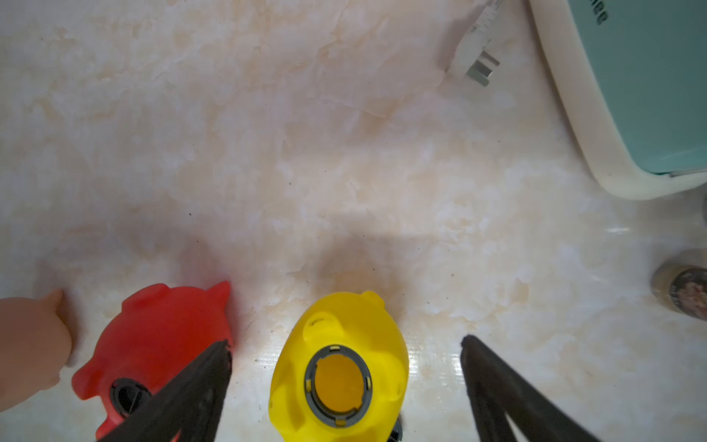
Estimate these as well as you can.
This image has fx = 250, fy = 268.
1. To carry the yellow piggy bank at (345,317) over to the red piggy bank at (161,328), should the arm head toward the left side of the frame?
yes
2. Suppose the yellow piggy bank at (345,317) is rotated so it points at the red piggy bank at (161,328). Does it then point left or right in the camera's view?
left
